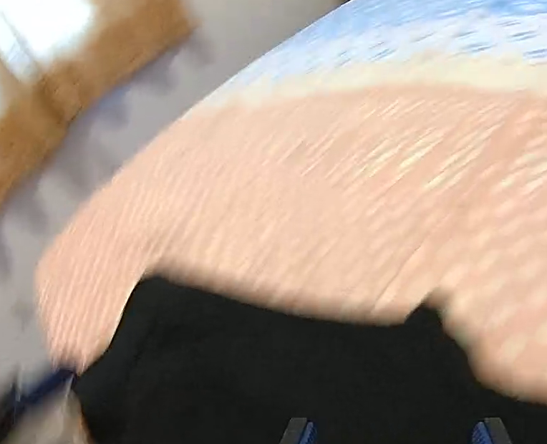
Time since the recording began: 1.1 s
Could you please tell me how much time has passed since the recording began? 1.1 seconds have passed since the recording began.
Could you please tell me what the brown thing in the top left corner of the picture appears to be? A blurry brown frame-like object
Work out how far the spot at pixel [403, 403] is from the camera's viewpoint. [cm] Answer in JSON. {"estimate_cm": 18.3}
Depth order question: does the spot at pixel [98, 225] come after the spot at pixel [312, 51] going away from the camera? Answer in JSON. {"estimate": false}
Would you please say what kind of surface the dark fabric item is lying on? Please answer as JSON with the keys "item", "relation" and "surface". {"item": "dark fabric item", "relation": "on", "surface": "pink patterned cloth"}
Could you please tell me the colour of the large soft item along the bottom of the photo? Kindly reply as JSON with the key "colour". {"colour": "black"}
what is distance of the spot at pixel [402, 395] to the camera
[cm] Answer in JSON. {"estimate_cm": 18.7}
